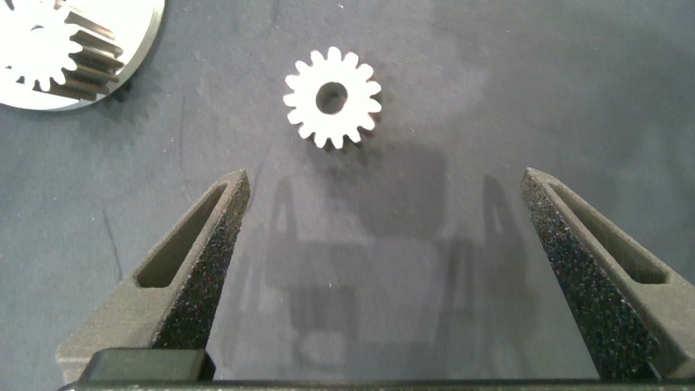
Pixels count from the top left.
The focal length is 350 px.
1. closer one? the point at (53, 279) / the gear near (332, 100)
The gear near (332, 100)
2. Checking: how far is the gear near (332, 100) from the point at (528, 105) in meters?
0.092 m
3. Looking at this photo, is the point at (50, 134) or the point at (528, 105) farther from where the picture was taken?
The point at (50, 134)
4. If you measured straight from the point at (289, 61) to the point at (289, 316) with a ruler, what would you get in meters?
0.132 m
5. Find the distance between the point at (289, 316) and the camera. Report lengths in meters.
0.188 m
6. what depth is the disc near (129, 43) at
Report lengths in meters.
0.177 m
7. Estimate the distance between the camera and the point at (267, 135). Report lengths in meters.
0.181 m
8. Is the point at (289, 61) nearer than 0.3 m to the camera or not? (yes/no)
Yes
